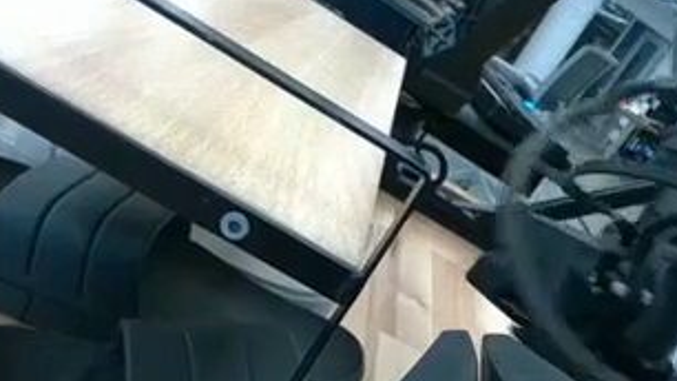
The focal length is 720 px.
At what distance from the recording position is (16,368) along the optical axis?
0.245 metres

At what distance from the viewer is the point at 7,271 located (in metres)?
0.273

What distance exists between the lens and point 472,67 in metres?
0.679

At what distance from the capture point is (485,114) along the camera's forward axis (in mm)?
764

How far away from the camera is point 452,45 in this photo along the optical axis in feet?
2.198

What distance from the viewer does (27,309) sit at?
0.906 ft

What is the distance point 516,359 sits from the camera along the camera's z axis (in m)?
0.090

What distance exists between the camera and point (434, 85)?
70.9cm
